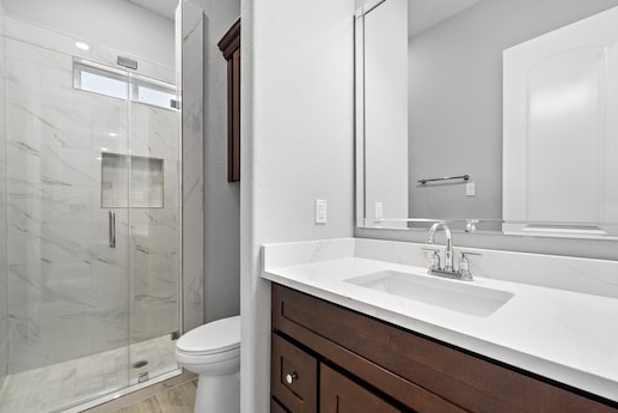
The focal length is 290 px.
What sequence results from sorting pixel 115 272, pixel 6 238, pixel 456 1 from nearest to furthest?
1. pixel 456 1
2. pixel 6 238
3. pixel 115 272

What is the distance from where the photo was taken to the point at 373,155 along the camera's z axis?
153 centimetres

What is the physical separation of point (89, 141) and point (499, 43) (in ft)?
8.78

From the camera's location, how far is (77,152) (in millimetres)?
2240

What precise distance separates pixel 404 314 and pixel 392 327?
0.07 m

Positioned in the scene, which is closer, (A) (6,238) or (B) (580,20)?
(B) (580,20)

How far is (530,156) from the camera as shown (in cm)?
101

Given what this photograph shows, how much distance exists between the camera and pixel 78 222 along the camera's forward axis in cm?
225

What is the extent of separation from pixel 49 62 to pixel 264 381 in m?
2.54

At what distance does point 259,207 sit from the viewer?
1.21m

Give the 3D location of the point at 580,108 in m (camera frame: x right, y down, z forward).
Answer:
(0.89, -0.32, 0.91)

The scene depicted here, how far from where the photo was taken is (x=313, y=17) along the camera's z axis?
1417 millimetres

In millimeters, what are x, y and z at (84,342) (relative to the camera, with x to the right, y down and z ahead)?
(-1657, 1012, 2219)

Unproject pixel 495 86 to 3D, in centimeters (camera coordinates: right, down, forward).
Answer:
(74, -47, 111)

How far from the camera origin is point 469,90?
1.19 metres

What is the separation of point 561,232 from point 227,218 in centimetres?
204

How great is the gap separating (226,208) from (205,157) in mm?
426

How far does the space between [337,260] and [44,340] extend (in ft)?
7.23

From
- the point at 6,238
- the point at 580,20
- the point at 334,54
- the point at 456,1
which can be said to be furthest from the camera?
the point at 6,238

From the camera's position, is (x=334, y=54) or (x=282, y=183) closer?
(x=282, y=183)

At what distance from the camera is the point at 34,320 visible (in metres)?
2.10

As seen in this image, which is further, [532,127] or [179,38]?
[179,38]

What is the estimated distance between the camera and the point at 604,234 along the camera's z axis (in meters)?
0.86
